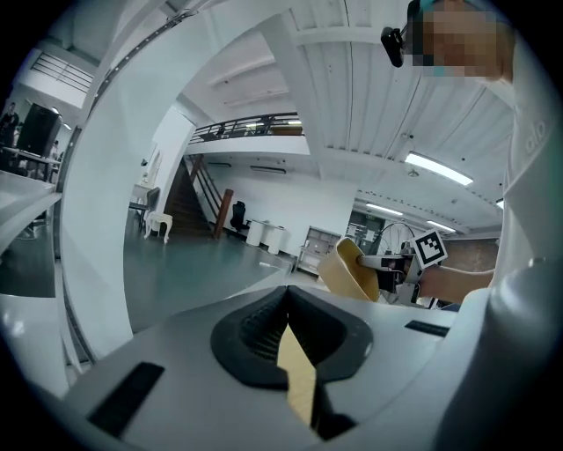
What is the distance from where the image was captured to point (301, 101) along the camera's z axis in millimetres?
1322

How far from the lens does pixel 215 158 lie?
4424 mm

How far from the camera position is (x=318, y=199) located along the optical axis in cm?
372.3

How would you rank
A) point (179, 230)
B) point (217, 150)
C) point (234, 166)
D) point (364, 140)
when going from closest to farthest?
point (364, 140) → point (179, 230) → point (217, 150) → point (234, 166)

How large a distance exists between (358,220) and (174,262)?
5904mm

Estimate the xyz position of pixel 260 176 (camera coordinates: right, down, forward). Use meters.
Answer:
(-0.748, -1.549, 4.301)

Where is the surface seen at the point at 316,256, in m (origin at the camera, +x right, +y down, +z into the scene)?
(0.900, 0.928, 3.478)

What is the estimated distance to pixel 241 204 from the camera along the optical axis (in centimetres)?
420.1

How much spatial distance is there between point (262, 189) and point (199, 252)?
287.4cm

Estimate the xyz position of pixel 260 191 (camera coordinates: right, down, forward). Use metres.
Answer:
(-0.730, -1.019, 4.262)

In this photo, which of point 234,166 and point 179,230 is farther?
point 234,166

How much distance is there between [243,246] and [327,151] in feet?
9.65

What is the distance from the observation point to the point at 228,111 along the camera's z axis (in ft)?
17.78

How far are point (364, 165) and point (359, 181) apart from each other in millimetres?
1133

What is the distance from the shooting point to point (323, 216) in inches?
143.85

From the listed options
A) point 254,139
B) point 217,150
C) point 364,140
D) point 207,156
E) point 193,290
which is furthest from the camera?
point 207,156

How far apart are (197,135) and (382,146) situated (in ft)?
20.76

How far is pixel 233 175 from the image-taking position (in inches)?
181.91

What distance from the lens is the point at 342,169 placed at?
3072mm

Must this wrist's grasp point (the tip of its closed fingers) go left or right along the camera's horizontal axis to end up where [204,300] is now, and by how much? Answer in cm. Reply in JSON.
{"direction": "left", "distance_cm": 70.9}

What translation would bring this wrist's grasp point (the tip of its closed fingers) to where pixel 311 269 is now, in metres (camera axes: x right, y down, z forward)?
(0.775, 1.239, 3.342)

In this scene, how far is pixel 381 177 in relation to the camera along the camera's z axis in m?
2.71

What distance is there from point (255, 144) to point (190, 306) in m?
3.47

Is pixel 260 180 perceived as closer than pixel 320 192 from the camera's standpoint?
No

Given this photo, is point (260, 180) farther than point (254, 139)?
Yes

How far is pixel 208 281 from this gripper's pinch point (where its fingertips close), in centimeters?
158.3

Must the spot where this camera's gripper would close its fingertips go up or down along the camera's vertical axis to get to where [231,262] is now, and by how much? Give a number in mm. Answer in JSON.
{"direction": "down", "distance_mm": 606}
